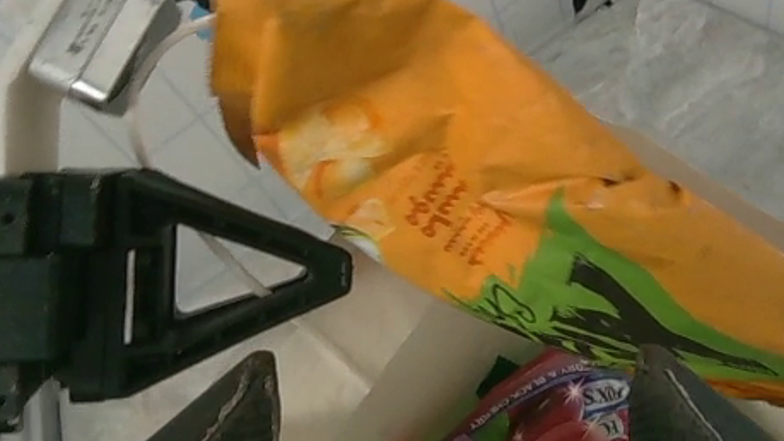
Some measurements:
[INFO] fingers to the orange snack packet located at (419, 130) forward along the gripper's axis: 7 cm
